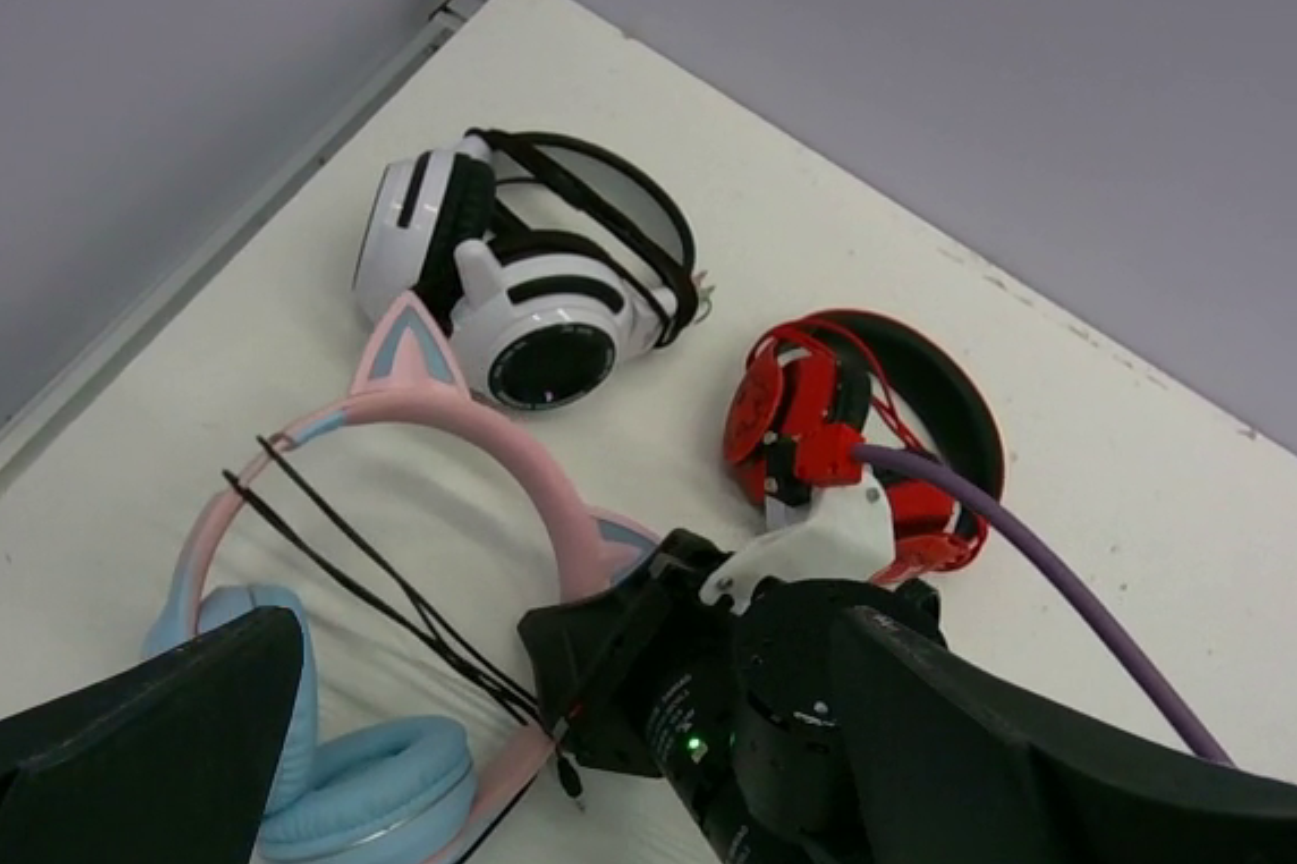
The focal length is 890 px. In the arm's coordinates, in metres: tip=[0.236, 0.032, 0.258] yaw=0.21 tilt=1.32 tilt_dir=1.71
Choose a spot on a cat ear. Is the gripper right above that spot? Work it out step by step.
Cat ear: pixel (407, 354)
Where the gripper would land: (433, 791)
Offset right in the image: about -0.028 m
Offset up in the image: about 0.162 m
Image right, in the arm's axes = (cos(yaw), sin(yaw)) = (cos(0.21), sin(0.21)) = (0.978, 0.208)
Image up, in the arm's axes = (-sin(yaw), cos(yaw)) = (-0.208, 0.978)
Move = offset right * image right + offset up * image up = -0.028 * (0.978, 0.208) + 0.162 * (-0.208, 0.978) = (-0.061, 0.153) m
Goal = tip + move = (0.236, 0.032) + (-0.061, 0.153) = (0.175, 0.185) m
Distance to move = sqrt((-0.061)^2 + 0.153^2) = 0.165 m
Lined up (within 0.02 m)? 0.165 >= 0.02, so no
